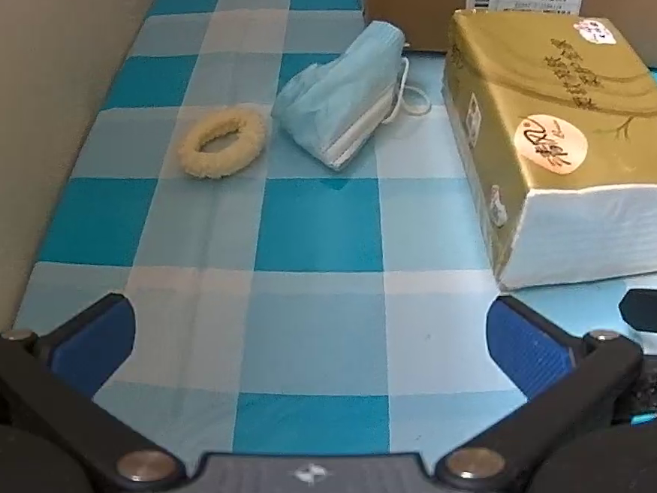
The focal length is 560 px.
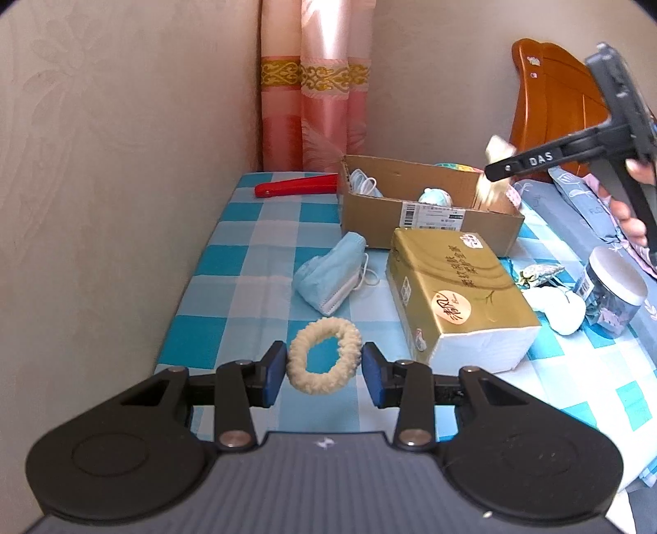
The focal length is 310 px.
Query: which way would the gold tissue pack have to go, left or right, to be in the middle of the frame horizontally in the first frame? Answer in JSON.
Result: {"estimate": "left"}
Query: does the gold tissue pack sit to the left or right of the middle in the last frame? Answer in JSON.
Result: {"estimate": "right"}
